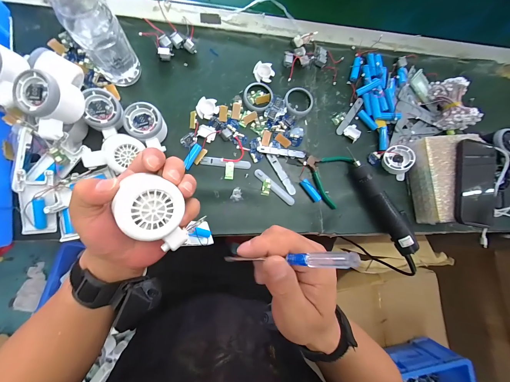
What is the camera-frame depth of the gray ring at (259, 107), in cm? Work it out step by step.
Opposite edges: (242, 97), (273, 97)
Physical size parallel to the image plane ≈ 6.1 cm
Size in the image = 273 − 242 = 31 px
Focal length ≈ 230 px
Distance = focal length × physical size / size in the image = 230 × 6.1 / 31 = 45.3 cm
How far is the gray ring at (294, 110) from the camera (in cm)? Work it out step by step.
Opposite edges: (298, 87), (298, 117)
Physical size parallel to the image plane ≈ 6.0 cm
Size in the image = 117 − 87 = 30 px
Distance = focal length × physical size / size in the image = 230 × 6.0 / 30 = 46.0 cm
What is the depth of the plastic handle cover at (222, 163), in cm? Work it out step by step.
Opposite edges: (201, 160), (251, 165)
Physical size parallel to the image plane ≈ 9.4 cm
Size in the image = √((251 − 201)² + (165 − 160)²) = 50 px
Distance = focal length × physical size / size in the image = 230 × 9.4 / 50 = 43.2 cm
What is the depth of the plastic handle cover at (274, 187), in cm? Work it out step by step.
Opposite edges: (254, 170), (293, 204)
Physical size parallel to the image plane ≈ 9.8 cm
Size in the image = √((293 − 254)² + (204 − 170)²) = 52 px
Distance = focal length × physical size / size in the image = 230 × 9.8 / 52 = 43.3 cm
